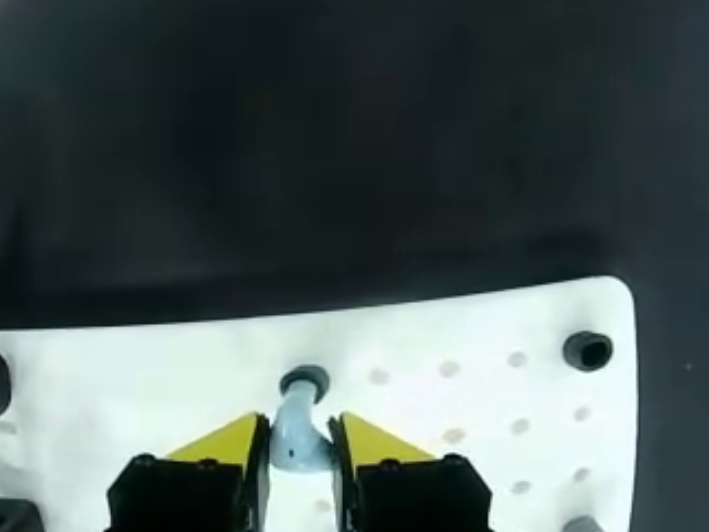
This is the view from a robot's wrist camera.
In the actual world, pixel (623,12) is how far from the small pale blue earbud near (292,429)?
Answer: ~17.9 centimetres
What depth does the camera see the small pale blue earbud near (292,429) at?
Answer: Maybe 9.9 centimetres.
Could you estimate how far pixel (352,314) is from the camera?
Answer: Somewhere near 13.1 centimetres.
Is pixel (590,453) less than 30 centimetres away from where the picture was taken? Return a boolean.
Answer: True
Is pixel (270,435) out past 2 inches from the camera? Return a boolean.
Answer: True
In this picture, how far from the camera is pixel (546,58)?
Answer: The camera is 13.8 centimetres from pixel (546,58).
